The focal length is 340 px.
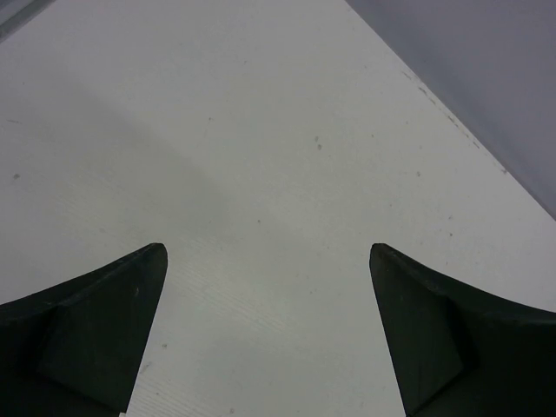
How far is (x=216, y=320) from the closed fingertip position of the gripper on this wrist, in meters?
0.21

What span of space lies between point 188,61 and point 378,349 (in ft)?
1.33

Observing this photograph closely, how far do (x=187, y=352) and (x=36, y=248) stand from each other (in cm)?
15.7

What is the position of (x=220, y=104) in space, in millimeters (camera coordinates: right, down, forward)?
(-72, -120, 382)

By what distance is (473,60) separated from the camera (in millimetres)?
532

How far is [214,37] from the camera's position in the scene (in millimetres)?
396

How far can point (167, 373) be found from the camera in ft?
0.99

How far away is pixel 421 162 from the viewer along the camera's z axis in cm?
52.6

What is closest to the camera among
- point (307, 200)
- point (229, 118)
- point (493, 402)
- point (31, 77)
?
point (493, 402)

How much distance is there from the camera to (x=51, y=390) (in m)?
0.08

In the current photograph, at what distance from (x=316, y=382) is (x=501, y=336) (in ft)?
1.15

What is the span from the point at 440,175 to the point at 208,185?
1.248 ft

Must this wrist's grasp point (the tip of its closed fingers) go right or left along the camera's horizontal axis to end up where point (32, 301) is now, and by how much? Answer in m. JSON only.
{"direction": "left", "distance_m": 0.055}

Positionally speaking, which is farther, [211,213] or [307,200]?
[307,200]

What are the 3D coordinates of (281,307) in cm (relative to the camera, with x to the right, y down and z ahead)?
(-0.2, 10.4, 36.8)

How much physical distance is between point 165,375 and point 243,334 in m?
0.08

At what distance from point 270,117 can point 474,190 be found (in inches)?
15.36

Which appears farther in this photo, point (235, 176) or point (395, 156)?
point (395, 156)

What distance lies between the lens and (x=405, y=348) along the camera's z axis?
0.11m

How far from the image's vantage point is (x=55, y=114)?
0.30 m

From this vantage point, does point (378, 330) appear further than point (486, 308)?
Yes

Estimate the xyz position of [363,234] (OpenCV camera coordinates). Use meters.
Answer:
(0.104, 0.031, 0.441)

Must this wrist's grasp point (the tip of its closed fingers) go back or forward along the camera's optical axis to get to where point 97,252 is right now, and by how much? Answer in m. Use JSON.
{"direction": "forward", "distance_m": 0.149}

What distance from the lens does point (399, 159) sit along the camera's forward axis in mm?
503

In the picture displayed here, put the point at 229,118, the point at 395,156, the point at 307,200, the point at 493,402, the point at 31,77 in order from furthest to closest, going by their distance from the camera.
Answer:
the point at 395,156, the point at 307,200, the point at 229,118, the point at 31,77, the point at 493,402

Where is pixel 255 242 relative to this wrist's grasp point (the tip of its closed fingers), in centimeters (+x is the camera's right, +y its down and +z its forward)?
(-2.2, 1.0, 22.0)

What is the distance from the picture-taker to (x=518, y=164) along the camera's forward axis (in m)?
0.64
